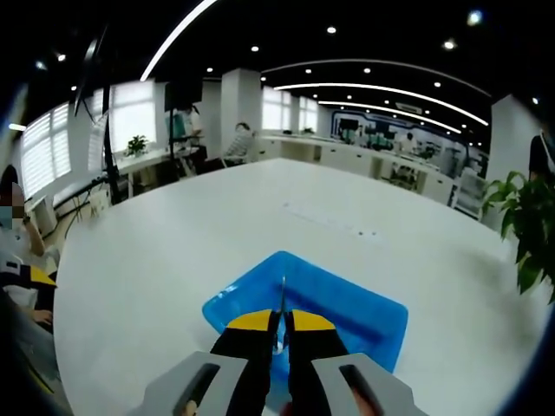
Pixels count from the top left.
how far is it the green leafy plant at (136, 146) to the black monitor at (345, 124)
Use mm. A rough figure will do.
~5108 mm

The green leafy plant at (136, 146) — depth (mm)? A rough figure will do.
I'd say 2067 mm.

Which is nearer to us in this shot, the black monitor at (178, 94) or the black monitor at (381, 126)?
The black monitor at (178, 94), it seems.

